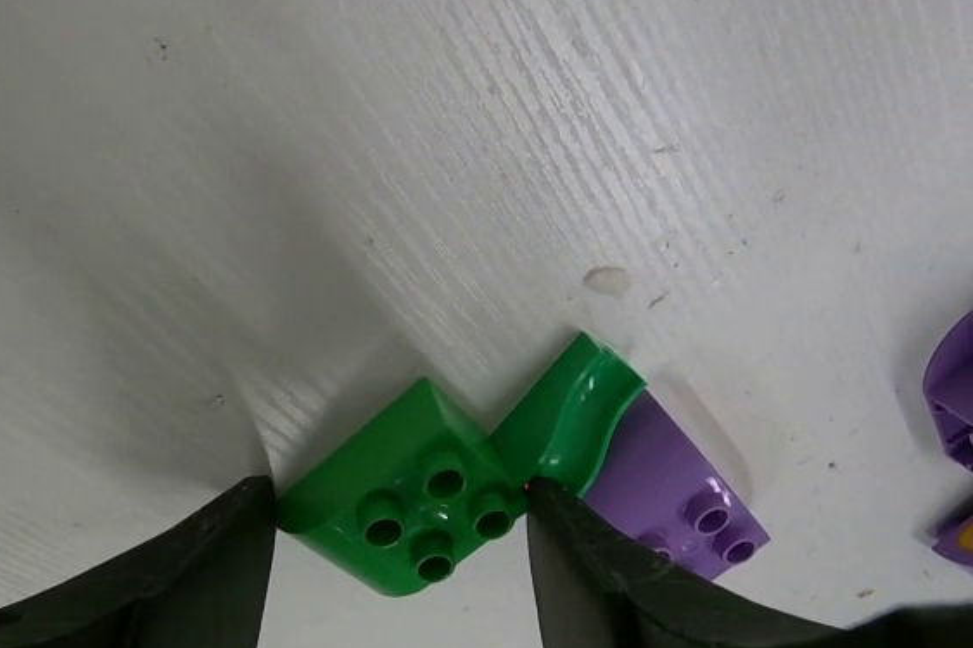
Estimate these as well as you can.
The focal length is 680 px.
Question: Hooking the purple lego @ (659, 493) and towing it leftward across the picture would take it which way, away from the centre or toward the centre?
Answer: toward the centre

Question: After a pan to centre the purple lego @ (659, 493) that stops halfway, on which side of centre does the purple lego @ (659, 493) remain, right or left?
Answer: right

